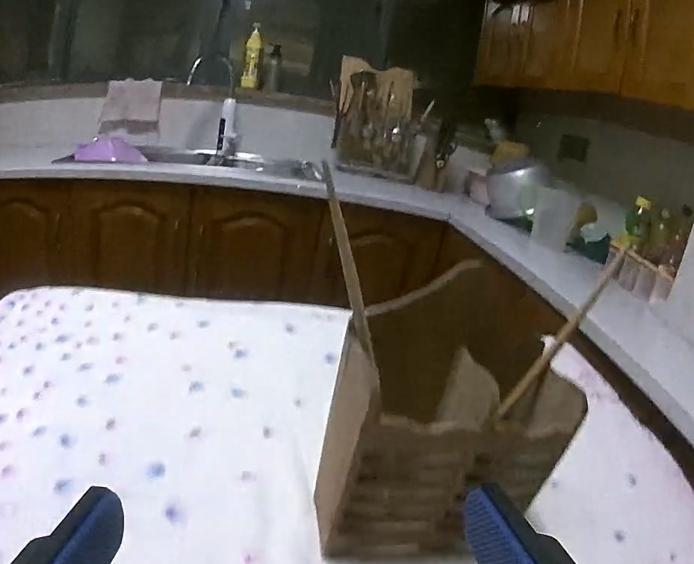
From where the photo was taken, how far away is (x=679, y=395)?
50.3 cm

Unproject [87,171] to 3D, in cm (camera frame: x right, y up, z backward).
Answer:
(-67.5, 32.3, -107.3)

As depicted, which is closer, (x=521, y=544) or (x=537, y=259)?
(x=521, y=544)

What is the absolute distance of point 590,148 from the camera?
4.784ft

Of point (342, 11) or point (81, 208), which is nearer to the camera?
point (81, 208)

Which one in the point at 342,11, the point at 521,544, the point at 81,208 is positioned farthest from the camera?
the point at 342,11

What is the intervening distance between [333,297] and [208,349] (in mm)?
904

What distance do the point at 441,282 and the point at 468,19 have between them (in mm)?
1953

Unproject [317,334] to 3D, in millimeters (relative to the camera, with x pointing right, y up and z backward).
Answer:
(-33, -58, -515)

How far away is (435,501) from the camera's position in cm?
25.2

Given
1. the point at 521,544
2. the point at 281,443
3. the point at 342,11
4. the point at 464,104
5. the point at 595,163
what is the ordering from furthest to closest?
the point at 464,104
the point at 342,11
the point at 595,163
the point at 281,443
the point at 521,544

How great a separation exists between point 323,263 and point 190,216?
0.390 metres

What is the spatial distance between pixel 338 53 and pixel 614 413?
5.512 ft

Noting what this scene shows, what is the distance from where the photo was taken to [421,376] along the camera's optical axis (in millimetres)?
283

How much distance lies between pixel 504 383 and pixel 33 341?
440mm

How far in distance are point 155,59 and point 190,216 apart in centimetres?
91.2

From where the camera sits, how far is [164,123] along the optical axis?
156.1cm

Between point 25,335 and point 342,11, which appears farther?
point 342,11

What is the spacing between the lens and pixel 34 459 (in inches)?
10.23

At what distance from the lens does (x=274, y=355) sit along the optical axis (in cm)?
46.5

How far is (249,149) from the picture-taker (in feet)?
5.396

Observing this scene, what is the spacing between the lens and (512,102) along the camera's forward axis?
1902 mm

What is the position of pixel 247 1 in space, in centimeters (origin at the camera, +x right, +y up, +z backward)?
(-35.3, 116.2, -160.3)
